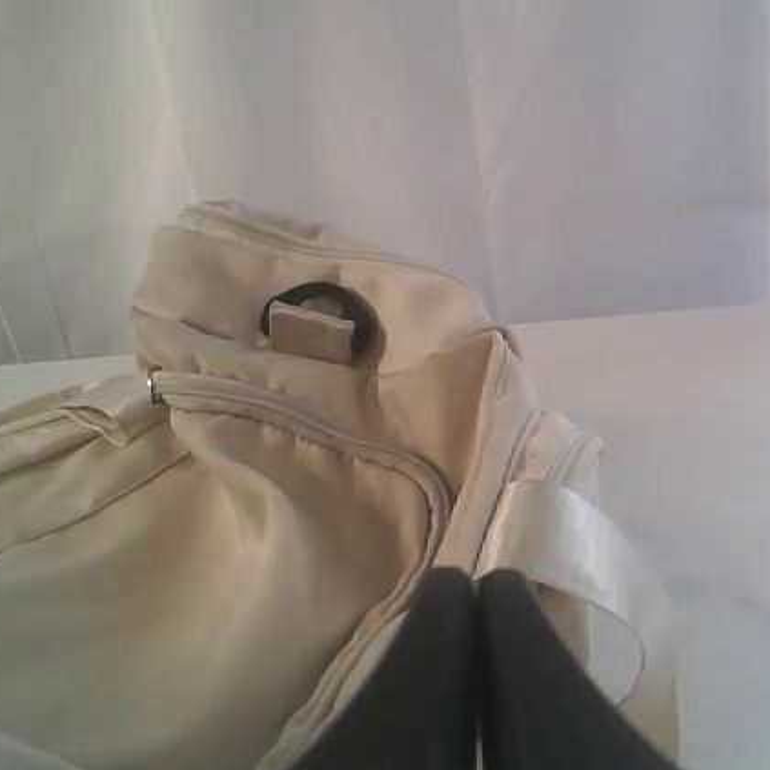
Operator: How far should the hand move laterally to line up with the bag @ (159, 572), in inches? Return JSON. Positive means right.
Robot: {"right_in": -5.1}
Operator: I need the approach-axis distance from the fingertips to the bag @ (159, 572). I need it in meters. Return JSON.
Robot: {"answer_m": 0.236}
